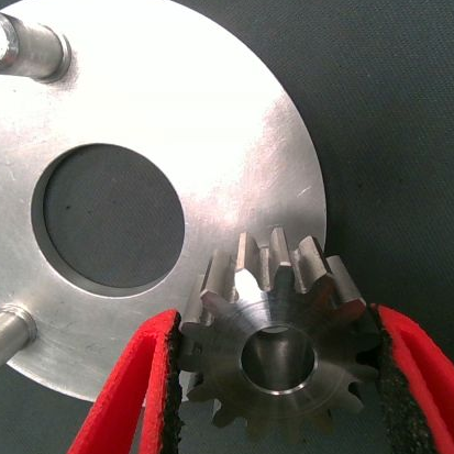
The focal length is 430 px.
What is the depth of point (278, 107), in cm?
11.8
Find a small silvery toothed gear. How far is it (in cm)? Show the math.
Location: (276, 325)
Edges: (181, 328), (379, 340)
Apparent span = √((379 − 181)² + (340 − 328)²) = 198 px
Physical span ≈ 3.9 cm
Distance from the camera = focal length × physical span ÷ apparent span = 430 × 3.9 ÷ 198 = 8.5 cm
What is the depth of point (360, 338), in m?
0.083
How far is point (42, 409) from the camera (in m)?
0.158
